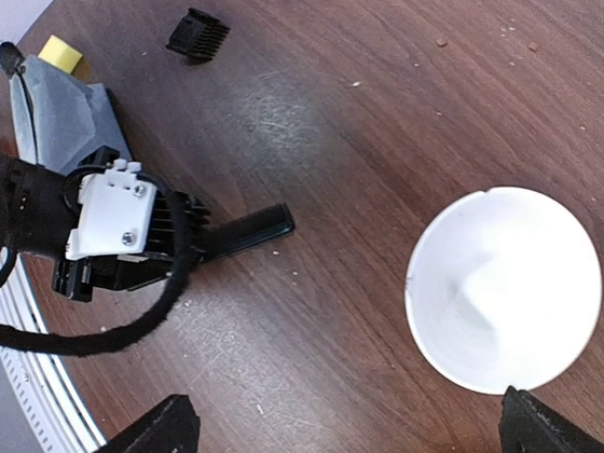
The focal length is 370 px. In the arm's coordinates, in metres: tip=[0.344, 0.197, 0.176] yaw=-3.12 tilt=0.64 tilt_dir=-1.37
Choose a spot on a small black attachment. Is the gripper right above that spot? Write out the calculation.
Small black attachment: at (197, 38)
Spot straight below the gripper: (380, 348)
Gap right in the picture ≈ -0.166 m
Gap up in the picture ≈ 0.288 m
Picture right, in the arm's axes = (cos(yaw), sin(yaw)) = (cos(-3.12), sin(-3.12)) = (-1.000, -0.022)
Picture up, in the arm's axes = (-sin(yaw), cos(yaw)) = (0.022, -1.000)
Move = gap right · picture right + gap up · picture up = -0.166 · (-1.000, -0.022) + 0.288 · (0.022, -1.000) = (0.172, -0.284) m
New position = tip + move = (0.344, 0.197) + (0.172, -0.284) = (0.516, -0.087) m
Length of the move = √(0.172² + (-0.284)²) = 0.332 m
Lined up (within 0.02 m)? 0.332 ≥ 0.02, so no
